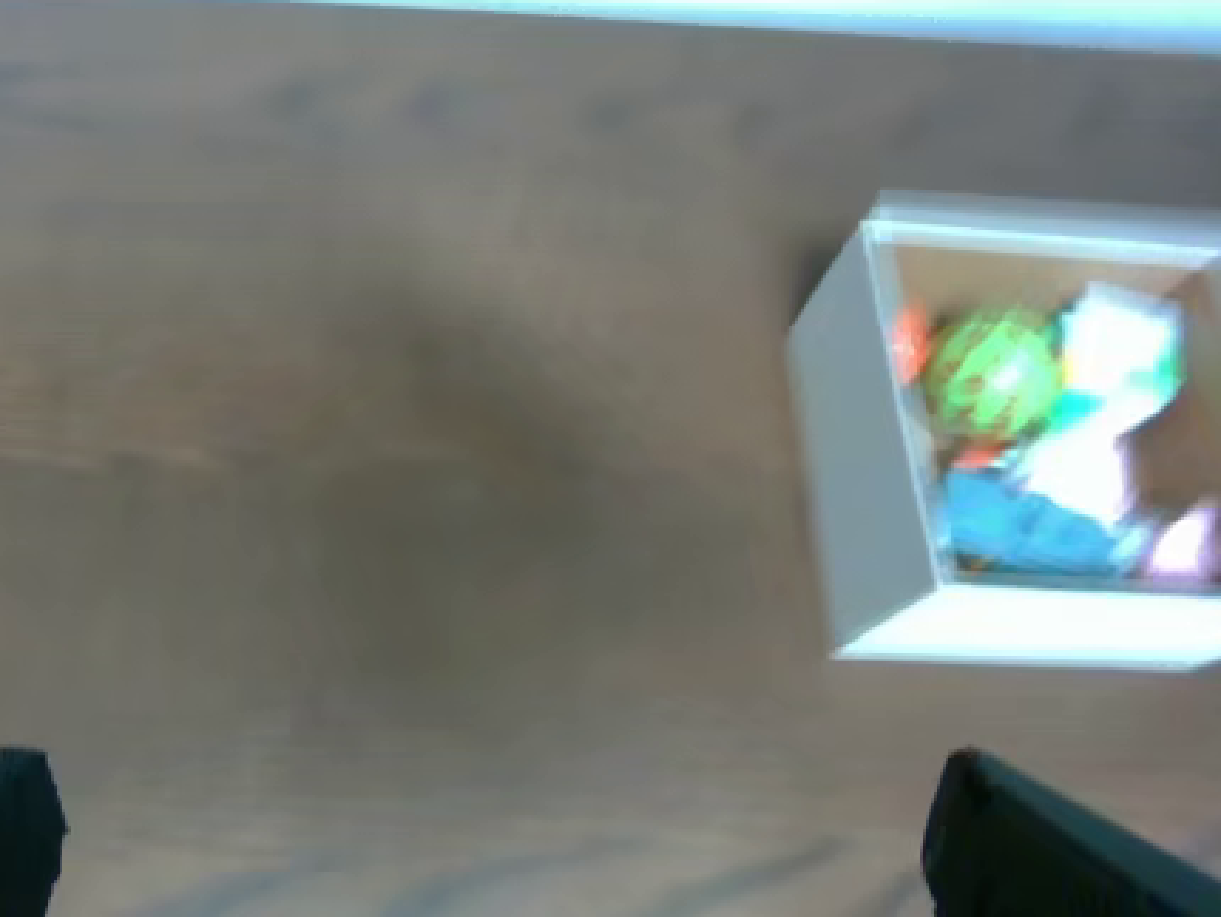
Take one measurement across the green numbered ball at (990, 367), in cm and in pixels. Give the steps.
Physical size ≈ 6.3 cm
Edges: (990, 310), (990, 435)
Apparent size = 435 - 310 = 125 px
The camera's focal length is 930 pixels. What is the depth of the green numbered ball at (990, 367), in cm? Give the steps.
Depth = focal length · physical size / apparent size = 930 · 6.3 / 125 = 46.9 cm
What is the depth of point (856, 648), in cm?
43.4
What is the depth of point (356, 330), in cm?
50.1
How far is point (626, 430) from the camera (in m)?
0.486
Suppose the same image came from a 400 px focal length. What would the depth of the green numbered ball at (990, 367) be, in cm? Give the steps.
Depth = focal length · physical size / apparent size = 400 · 6.3 / 125 = 20.2 cm
